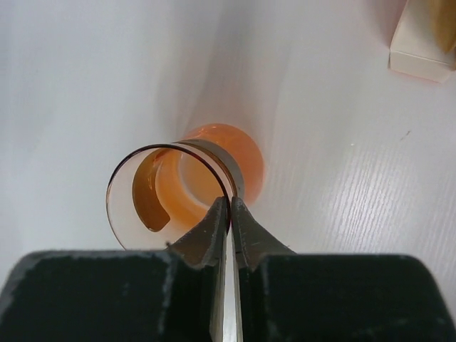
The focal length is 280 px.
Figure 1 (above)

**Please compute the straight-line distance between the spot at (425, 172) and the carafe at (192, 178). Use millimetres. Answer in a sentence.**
Between the spot at (425, 172) and the carafe at (192, 178), the distance is 199 mm.

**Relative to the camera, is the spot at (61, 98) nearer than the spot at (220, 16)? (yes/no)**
no

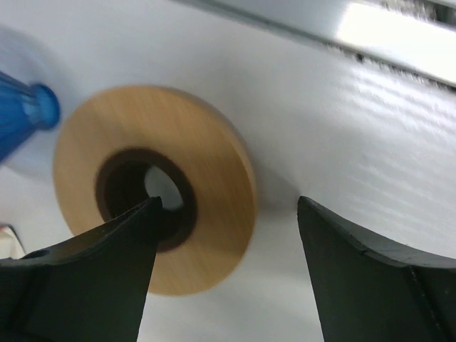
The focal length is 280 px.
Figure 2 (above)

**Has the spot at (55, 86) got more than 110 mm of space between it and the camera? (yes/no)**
yes

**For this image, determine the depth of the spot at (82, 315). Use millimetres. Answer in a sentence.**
Along the camera's viewing axis, the spot at (82, 315) is 72 mm out.

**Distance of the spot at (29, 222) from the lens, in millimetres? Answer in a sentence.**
By my estimate, the spot at (29, 222) is 222 mm from the camera.

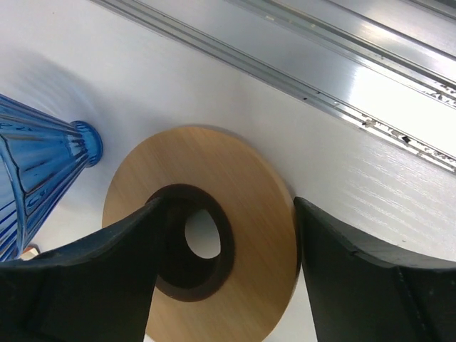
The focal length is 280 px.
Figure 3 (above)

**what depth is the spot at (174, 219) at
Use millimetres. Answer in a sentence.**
Along the camera's viewing axis, the spot at (174, 219) is 164 mm out.

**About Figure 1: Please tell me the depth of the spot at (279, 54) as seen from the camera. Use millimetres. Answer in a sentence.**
The spot at (279, 54) has a depth from the camera of 250 mm.

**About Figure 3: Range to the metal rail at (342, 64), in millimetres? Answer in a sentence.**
The depth at the metal rail at (342, 64) is 135 mm.

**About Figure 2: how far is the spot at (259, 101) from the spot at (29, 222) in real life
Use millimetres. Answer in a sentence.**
A straight line from the spot at (29, 222) to the spot at (259, 101) would be 208 mm long.

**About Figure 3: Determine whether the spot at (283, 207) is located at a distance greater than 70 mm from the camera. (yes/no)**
yes

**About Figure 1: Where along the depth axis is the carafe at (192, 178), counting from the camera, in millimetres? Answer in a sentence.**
By my estimate, the carafe at (192, 178) is 247 mm from the camera.

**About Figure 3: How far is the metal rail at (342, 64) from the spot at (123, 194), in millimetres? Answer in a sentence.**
The segment joining the metal rail at (342, 64) and the spot at (123, 194) has a length of 132 mm.

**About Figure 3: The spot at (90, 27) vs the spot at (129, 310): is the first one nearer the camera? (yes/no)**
no

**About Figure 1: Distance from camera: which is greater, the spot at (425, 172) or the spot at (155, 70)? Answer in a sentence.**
Looking at the spot at (425, 172) and the spot at (155, 70), the one further back is the spot at (155, 70).

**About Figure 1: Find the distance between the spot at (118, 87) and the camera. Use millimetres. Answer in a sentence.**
The range from the camera to the spot at (118, 87) is 291 mm.

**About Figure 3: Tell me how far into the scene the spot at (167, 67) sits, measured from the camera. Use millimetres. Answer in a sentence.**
From where the picture was taken, the spot at (167, 67) is about 156 mm away.

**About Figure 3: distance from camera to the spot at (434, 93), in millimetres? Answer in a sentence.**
Seen from the camera, the spot at (434, 93) lies at a depth of 130 mm.

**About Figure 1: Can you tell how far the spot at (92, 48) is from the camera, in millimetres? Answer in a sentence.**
The distance from the camera to the spot at (92, 48) comes out to 293 mm.

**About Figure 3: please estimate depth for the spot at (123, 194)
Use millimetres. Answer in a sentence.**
Seen from the camera, the spot at (123, 194) lies at a depth of 154 mm.

